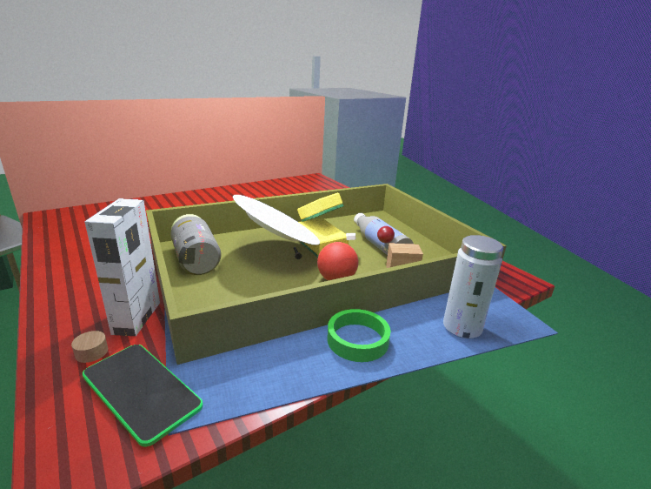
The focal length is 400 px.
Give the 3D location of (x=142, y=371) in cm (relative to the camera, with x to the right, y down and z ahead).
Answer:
(-23.4, 16.3, 51.1)

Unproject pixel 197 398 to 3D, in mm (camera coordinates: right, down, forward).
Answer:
(-153, 185, 476)

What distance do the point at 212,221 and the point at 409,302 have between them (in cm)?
46.7

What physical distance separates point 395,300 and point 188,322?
0.34 meters

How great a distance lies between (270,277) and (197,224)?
0.576ft

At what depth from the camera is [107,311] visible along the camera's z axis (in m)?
0.57

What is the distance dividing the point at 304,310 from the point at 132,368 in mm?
241

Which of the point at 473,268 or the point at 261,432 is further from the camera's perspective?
the point at 473,268

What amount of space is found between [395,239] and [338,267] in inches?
6.65

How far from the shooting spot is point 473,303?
580mm

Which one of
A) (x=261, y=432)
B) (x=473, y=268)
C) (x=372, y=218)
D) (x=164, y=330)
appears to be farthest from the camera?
(x=372, y=218)

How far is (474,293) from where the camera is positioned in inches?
22.56

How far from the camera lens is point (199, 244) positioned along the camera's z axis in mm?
708

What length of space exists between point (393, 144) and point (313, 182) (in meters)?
1.45

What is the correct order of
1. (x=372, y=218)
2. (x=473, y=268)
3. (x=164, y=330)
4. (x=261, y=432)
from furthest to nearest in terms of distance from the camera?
(x=372, y=218) > (x=164, y=330) > (x=473, y=268) > (x=261, y=432)

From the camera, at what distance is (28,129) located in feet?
2.99

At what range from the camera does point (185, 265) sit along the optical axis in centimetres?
71.3

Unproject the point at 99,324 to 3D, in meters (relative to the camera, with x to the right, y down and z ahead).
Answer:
(-0.345, 0.122, 0.608)

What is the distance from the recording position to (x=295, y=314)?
23.27 inches

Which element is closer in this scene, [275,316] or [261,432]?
[261,432]

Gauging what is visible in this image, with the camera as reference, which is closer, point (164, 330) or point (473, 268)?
point (473, 268)

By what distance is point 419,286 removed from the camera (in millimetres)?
688

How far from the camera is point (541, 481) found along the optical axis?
1.34 m
